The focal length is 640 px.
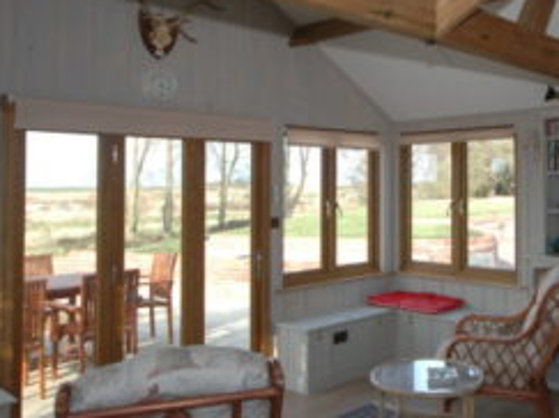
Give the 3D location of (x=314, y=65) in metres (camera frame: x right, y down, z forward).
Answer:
(0.31, -1.21, 5.36)

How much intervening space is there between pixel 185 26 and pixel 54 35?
2.90 feet

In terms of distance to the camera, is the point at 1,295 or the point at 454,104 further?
the point at 454,104

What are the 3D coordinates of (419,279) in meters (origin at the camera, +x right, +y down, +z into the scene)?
(1.30, 0.64, 5.80)

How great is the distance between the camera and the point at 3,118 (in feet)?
12.8

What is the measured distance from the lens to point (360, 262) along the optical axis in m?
5.88

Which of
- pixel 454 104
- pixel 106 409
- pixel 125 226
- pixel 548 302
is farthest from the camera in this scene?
pixel 454 104

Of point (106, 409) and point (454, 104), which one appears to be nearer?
point (106, 409)

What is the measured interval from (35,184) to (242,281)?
1676 mm

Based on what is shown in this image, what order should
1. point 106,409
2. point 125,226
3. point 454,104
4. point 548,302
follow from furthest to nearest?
point 454,104
point 125,226
point 548,302
point 106,409

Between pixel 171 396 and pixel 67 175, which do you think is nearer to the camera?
pixel 171 396

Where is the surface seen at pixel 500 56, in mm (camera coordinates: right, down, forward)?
(1056, -732, 2886)

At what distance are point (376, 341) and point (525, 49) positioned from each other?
3.09 metres

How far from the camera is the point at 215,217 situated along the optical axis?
15.9ft

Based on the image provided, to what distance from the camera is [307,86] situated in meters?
5.33

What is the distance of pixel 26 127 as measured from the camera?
3932mm

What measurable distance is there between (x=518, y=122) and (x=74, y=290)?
3.41 meters

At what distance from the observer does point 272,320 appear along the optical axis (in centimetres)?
518

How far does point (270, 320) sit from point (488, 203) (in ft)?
6.72

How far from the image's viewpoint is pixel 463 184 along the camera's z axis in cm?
546

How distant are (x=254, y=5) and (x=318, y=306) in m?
2.50

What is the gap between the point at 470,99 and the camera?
504 cm

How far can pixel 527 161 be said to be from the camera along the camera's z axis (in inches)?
193
